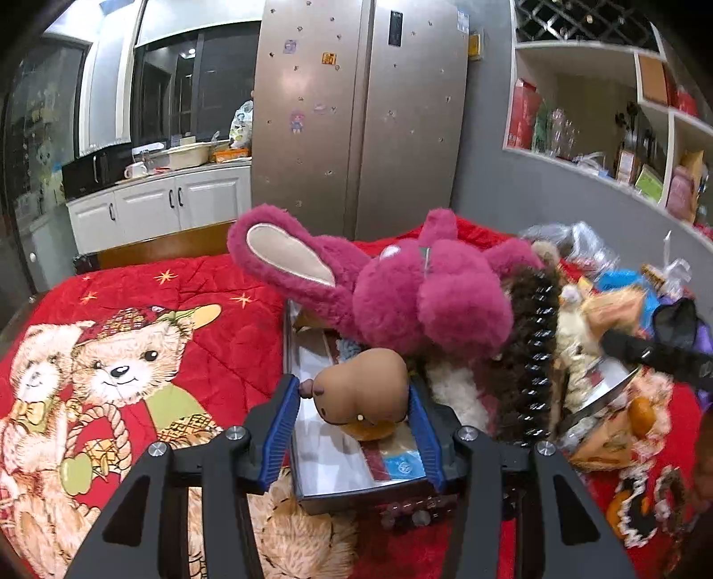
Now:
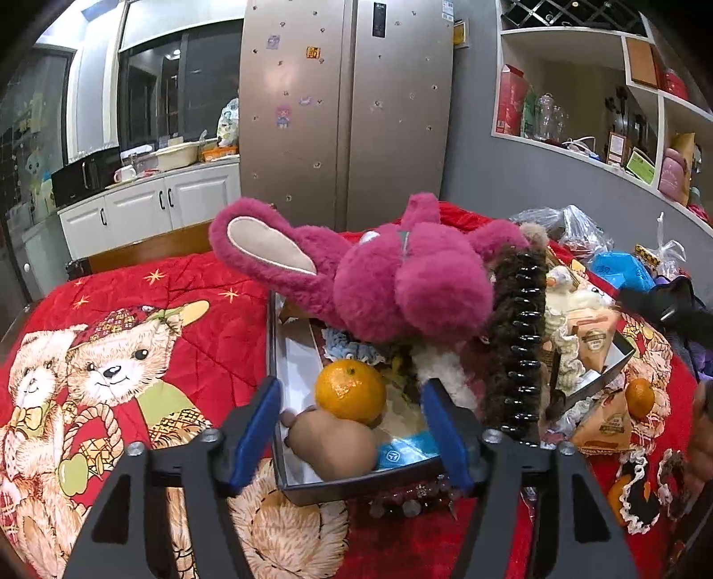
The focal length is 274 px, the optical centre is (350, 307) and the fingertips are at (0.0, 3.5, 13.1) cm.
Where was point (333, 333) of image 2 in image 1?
[348, 344]
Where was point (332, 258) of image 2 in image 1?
[350, 269]
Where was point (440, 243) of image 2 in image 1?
[459, 261]
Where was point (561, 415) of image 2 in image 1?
[566, 431]
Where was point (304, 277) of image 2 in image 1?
[324, 288]
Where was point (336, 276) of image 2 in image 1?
[356, 289]
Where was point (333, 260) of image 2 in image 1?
[352, 272]
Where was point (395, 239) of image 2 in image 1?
[417, 256]
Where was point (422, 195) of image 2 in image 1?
[440, 211]
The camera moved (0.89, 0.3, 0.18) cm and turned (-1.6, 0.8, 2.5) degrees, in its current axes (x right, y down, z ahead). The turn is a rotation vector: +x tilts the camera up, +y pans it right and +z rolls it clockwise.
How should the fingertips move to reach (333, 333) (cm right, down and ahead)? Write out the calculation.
Match in image 1: (348, 344)
Lens distortion: small
With the camera's turn undone = (348, 344) rotated by (1.6, -0.8, -2.5) degrees = (346, 336)
Shift in x = 346 - 333 = 13 px
Pixels from centre = 346 - 350 = -4 px
Depth = (focal length · move right - pixels from centre · move ahead) / shift = (274 · 0.89 - (-4) · 0.18) / 13 = (243.86 - (-0.72)) / 13 = 244.58 / 13 = 18.8 cm
Right of the camera = (x - centre x) · depth / focal length = (333 - 350) · 18.8 / 274 = -1.2 cm
Down from the camera = (y - centre y) · depth / focal length = (333 - 307) · 18.8 / 274 = 1.8 cm
Offset = (right, down, depth) - fingertips = (-1.2, 1.8, 18.8) - (0.0, 3.5, 13.1) = (-1.2, -1.7, 5.7) cm
Between the fingers? no
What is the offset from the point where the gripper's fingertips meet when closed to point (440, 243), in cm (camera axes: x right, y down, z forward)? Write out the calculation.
Match in image 1: (459, 261)
Lens distortion: too large to triangulate
Estimated depth ≈ 13.8 cm
Right of the camera ≈ 4.8 cm
Down from the camera ≈ -3.4 cm
Offset = (right, down, depth) - fingertips = (4.8, -3.4, 13.8) - (0.0, 3.5, 13.1) = (4.8, -6.9, 0.7) cm
Between the fingers? no
